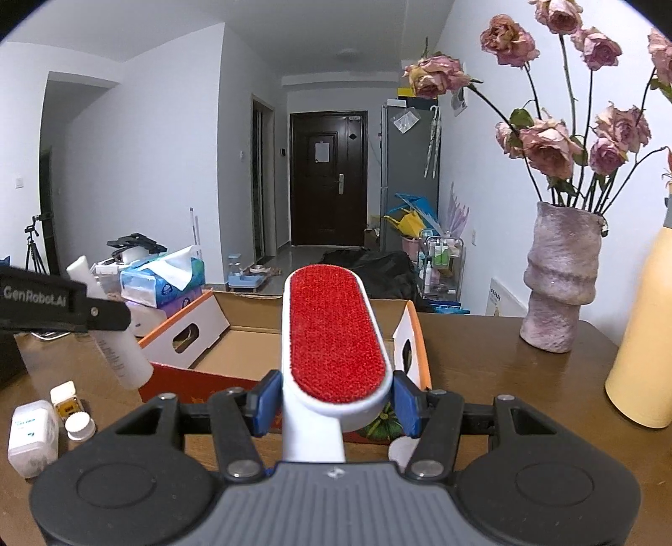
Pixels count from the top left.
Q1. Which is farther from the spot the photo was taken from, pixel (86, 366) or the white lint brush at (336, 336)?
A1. Seen from the camera, of pixel (86, 366) and the white lint brush at (336, 336) the further one is pixel (86, 366).

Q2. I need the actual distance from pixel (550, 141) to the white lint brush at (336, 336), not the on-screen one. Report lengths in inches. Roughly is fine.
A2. Measured point to point, pixel (550, 141) and the white lint brush at (336, 336) are 12in apart.

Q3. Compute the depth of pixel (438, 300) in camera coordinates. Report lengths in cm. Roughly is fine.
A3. In camera coordinates, pixel (438, 300) has a depth of 194cm.

